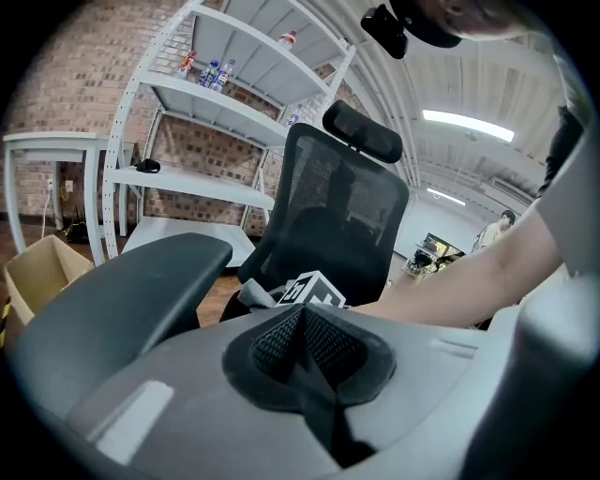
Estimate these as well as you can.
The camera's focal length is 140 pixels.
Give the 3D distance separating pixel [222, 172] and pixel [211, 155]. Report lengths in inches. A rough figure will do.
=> Roughly 7 inches
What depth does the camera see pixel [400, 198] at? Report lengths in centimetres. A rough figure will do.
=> Roughly 48 centimetres
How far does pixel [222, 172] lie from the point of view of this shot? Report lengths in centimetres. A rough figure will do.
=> Roughly 109 centimetres
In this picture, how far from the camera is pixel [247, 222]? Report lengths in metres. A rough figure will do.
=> Roughly 1.47 metres
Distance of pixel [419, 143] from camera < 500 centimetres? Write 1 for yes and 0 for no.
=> 1
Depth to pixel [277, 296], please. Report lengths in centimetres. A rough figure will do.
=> Roughly 28 centimetres
